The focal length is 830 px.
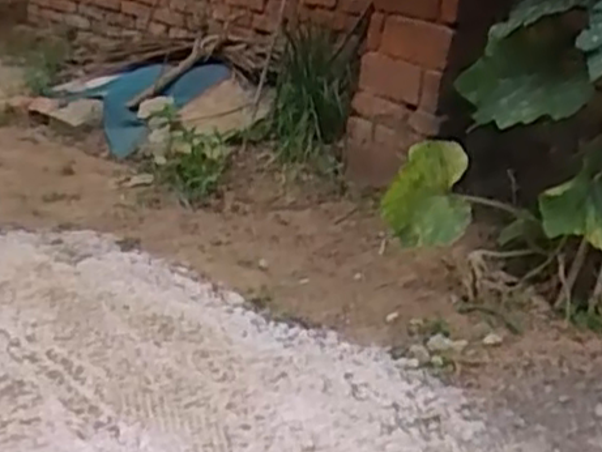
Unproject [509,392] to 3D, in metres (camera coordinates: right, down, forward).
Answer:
(0.383, 0.304, 1.559)

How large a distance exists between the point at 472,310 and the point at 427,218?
0.239m

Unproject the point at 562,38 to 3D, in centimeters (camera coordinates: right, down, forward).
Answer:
(53.2, -38.3, 168.6)

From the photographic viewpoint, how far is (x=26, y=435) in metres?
1.313

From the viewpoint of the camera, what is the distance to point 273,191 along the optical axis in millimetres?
2455

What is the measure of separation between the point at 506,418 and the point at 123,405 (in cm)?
66.1

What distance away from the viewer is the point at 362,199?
2.410 metres

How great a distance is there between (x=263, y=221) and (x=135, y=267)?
477 millimetres

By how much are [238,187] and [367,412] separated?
3.641 feet

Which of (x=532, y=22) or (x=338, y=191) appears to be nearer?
(x=532, y=22)

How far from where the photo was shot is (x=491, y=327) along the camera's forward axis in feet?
5.801

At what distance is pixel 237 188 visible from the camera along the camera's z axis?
2.427 metres

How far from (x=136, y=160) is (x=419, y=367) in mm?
1356

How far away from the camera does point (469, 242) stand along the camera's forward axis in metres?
2.086

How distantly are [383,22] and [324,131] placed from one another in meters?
0.382

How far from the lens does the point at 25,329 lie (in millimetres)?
1588

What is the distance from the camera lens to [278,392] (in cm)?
148.3

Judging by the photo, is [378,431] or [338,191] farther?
[338,191]

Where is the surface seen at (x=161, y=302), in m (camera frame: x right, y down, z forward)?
(-0.293, 0.159, 1.735)

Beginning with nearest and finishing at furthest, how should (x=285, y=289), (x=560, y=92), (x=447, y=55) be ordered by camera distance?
(x=560, y=92)
(x=285, y=289)
(x=447, y=55)

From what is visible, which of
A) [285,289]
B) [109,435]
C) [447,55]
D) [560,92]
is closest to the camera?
[109,435]

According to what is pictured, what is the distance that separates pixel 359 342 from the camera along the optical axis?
169.0 centimetres

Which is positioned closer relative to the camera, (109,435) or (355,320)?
(109,435)
